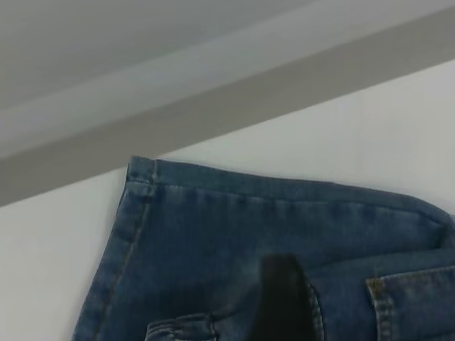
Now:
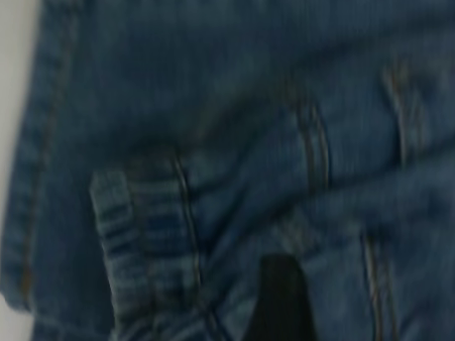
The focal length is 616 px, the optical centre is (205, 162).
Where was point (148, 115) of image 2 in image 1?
[190, 286]
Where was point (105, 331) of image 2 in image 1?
out of view
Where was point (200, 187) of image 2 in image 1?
out of view
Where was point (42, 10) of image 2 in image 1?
[124, 198]
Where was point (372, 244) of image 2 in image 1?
out of view
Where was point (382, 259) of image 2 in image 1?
out of view
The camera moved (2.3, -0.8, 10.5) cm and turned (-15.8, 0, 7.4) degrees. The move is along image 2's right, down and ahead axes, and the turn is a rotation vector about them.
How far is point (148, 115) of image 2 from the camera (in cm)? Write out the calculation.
Same point in image 1: (190, 286)
Lens distortion: small
Corrected for the turn = (190, 286) rotated by (15.8, 0, -7.4) degrees = (195, 116)
Shift in x = 195 − 148 = 47 px
Pixels from centre = 195 − 205 = -10 px
Depth = (focal length × move right − pixels from centre × move ahead) / shift = (616 × 2.3 − (-10) × 10.5) / 47 = (1416.8 − (-105)) / 47 = 1521.8 / 47 = 32.4 cm
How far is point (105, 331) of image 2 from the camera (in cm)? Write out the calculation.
Same point in image 1: out of view, so can't triangulate
Depth by eye ≈ 32.5 cm
